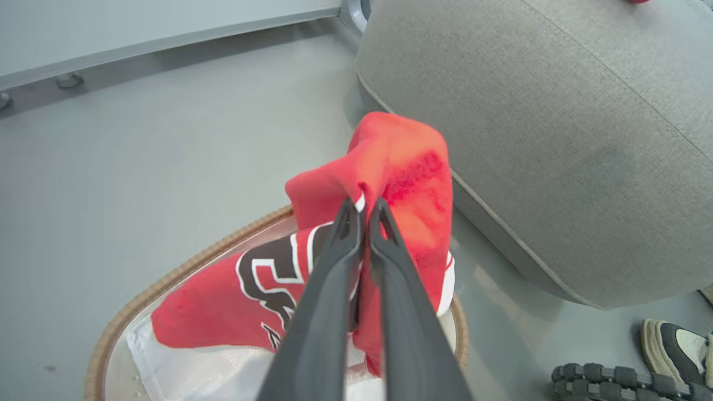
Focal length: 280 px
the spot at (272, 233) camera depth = 27.5 centimeters
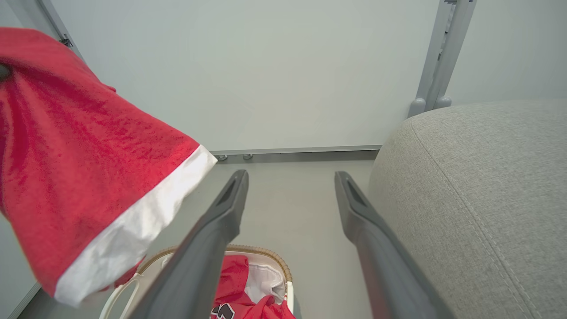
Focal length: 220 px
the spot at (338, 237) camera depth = 55.3 centimeters
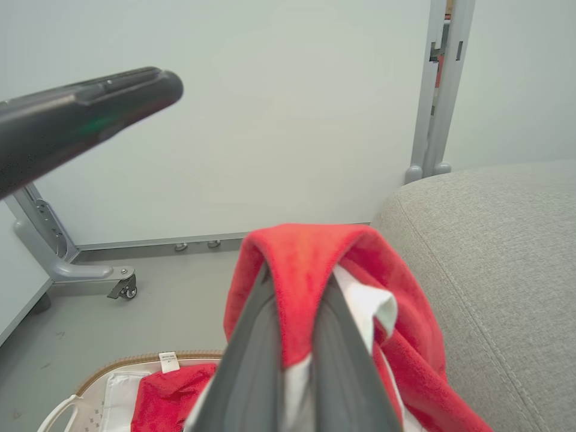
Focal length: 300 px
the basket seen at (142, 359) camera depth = 44.3 centimeters
